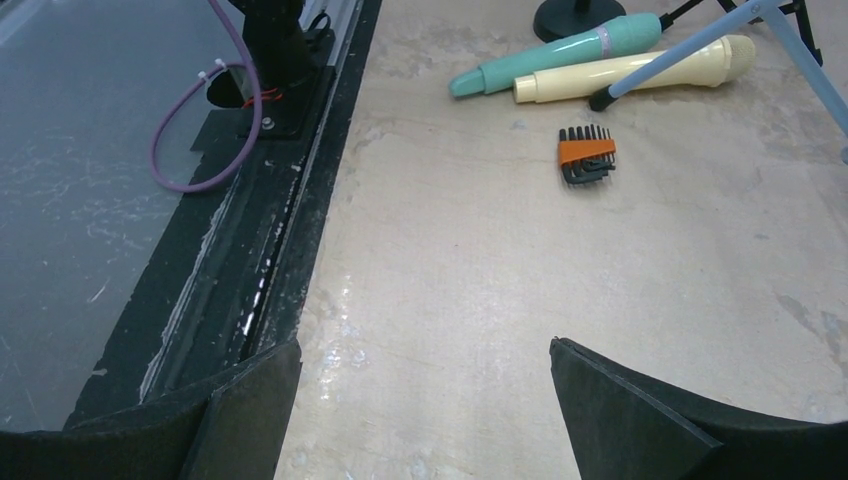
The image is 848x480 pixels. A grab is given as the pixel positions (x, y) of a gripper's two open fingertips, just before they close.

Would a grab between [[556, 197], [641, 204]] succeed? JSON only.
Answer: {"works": false, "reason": "misses"}

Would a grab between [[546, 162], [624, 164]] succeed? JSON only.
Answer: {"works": true}

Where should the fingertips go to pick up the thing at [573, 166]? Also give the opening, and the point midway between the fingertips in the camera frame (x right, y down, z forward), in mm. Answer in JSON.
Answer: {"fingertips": [[546, 157], [623, 158]], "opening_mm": 70, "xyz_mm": [144, -82, 406]}

